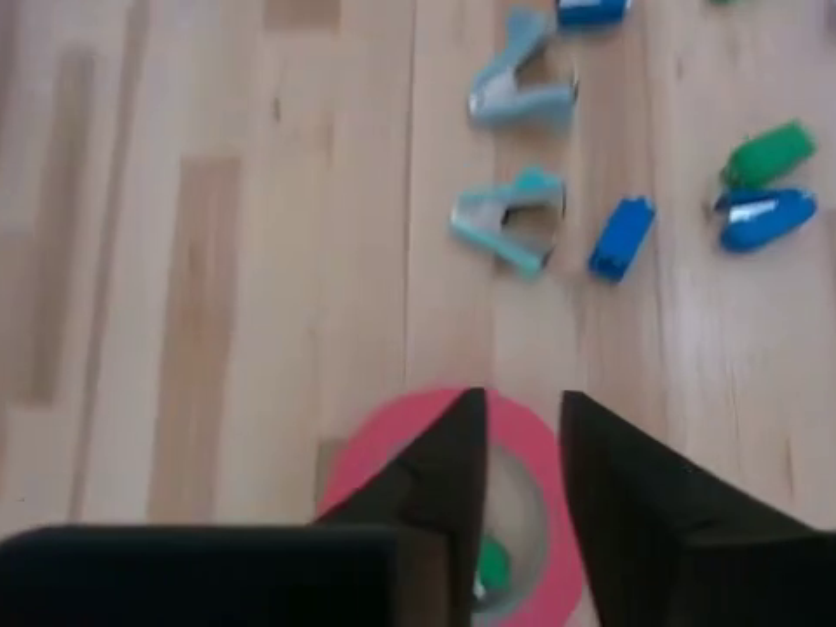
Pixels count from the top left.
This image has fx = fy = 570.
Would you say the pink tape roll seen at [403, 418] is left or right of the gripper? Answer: Left.
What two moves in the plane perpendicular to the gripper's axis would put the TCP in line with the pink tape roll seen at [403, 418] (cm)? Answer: 4.1 centimeters to the left / 7.5 centimeters down.
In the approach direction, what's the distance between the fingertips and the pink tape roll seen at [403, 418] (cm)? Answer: 12.4 centimeters.
